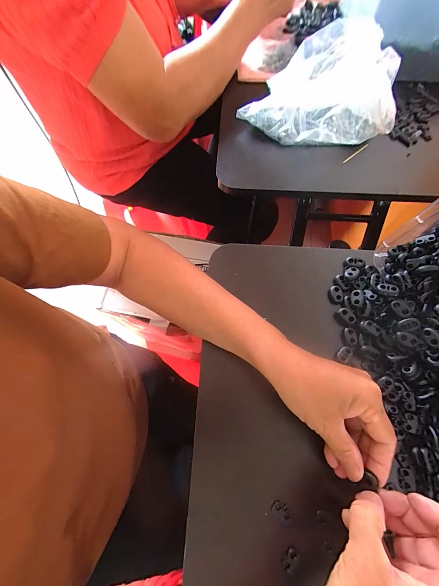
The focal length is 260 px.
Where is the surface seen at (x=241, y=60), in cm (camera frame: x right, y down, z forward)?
(3.8, -40.9, 45.4)

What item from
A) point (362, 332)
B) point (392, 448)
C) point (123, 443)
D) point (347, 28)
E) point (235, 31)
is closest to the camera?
point (392, 448)

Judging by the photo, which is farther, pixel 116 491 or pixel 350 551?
pixel 116 491

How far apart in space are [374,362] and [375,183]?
0.261 metres

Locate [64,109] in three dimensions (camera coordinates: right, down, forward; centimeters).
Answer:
(-29.7, -35.0, 49.4)

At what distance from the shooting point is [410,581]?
16.7 centimetres

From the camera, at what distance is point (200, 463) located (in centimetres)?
26.4

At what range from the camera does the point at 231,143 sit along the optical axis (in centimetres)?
41.7

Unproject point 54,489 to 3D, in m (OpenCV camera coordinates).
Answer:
(-0.138, 0.164, 0.216)

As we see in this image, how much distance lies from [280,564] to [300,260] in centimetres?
30.0

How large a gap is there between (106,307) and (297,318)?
1.583 feet

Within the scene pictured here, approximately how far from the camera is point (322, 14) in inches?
20.98

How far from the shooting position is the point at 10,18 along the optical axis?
33.8 centimetres

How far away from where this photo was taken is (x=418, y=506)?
0.639ft

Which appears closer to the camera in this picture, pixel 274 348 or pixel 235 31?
pixel 274 348

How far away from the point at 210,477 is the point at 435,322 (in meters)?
0.279

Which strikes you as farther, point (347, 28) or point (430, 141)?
point (430, 141)

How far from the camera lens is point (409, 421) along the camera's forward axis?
25.9cm

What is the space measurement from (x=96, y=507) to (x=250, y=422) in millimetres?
200

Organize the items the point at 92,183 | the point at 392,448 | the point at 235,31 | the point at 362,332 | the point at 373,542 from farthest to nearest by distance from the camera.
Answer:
the point at 92,183 > the point at 235,31 > the point at 362,332 > the point at 392,448 > the point at 373,542

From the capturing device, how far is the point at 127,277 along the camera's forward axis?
28.5 cm

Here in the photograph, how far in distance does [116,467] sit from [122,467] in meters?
0.014

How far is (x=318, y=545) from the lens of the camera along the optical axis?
9.15 inches
